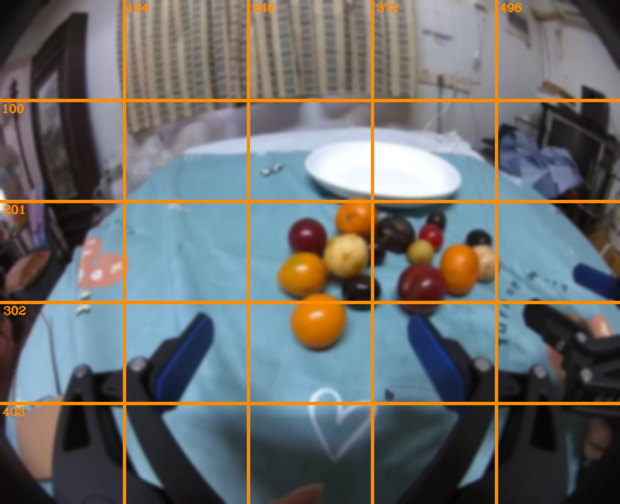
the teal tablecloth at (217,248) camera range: 10.1 inches.
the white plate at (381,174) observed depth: 15.1 inches.
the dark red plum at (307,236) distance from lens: 8.8 inches.
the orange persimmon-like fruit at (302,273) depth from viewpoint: 7.4 inches.
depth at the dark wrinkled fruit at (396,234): 9.1 inches.
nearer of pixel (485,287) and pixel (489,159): Pixel (485,287).
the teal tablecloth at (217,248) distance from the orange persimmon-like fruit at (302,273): 4.8 inches.
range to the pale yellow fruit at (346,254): 7.3 inches.
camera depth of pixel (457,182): 11.8 inches.
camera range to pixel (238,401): 5.1 inches.
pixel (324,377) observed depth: 5.7 inches.
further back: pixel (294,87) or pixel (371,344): Pixel (294,87).
